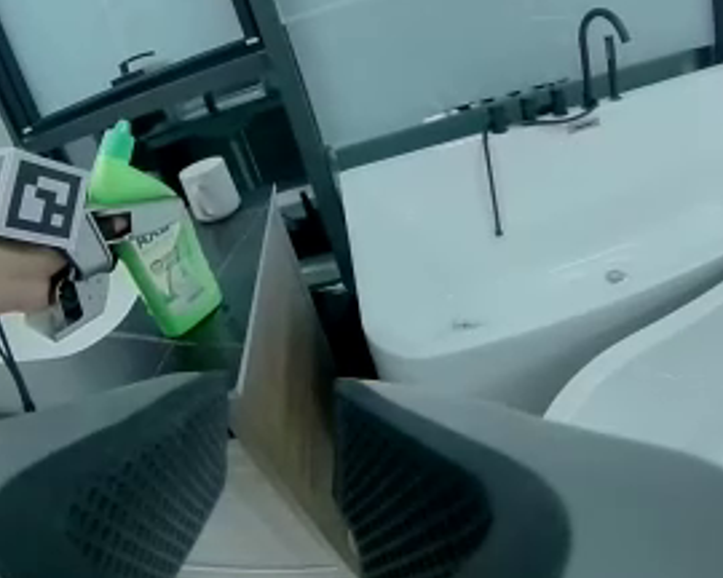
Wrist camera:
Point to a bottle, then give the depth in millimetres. (156, 247), 369 mm
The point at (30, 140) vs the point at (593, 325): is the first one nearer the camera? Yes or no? no
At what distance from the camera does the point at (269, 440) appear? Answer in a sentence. From the viewpoint of this photo, the point at (269, 440) is 474 mm away.
